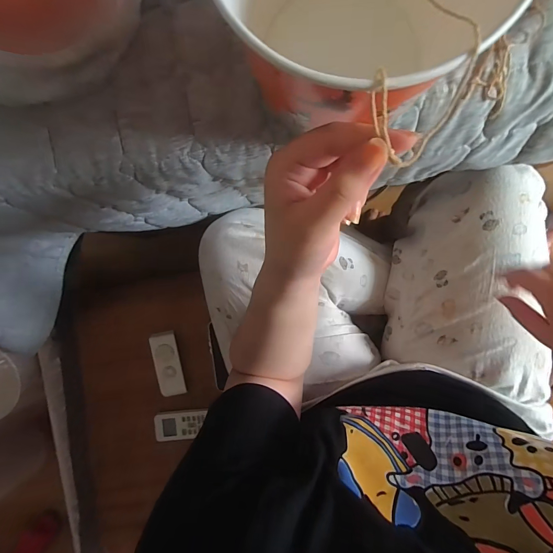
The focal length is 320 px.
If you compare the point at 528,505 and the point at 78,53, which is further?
the point at 78,53

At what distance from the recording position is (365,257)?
1.654ft

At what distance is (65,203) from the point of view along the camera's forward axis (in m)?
0.325

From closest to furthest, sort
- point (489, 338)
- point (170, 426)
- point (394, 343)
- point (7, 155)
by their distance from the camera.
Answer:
point (7, 155), point (489, 338), point (394, 343), point (170, 426)

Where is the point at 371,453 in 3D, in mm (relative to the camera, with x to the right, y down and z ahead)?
(84, 157, 286)

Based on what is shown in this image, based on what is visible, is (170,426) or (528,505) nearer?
(528,505)

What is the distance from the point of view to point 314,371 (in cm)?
46.8

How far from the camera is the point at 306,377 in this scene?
1.513 ft

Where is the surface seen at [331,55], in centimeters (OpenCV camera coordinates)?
(4.7, -19.0, 27.8)

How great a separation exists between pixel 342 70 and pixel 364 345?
38.5 cm

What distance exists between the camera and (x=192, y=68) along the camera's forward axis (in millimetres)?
276

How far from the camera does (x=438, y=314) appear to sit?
1.516 feet

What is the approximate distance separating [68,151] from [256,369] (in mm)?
281

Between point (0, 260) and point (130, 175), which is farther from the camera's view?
point (0, 260)

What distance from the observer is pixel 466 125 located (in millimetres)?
289

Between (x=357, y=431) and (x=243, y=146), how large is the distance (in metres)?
0.280

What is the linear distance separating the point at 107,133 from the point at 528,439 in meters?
0.448

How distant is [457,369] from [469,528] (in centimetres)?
24.9

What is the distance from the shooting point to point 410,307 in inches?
19.20

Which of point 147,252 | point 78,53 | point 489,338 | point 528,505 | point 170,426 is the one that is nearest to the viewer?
point 528,505

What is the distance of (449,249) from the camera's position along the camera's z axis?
45.1 cm

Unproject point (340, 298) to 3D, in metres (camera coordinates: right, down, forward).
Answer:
(0.099, 0.035, 0.503)

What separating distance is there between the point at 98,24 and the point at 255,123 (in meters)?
0.144
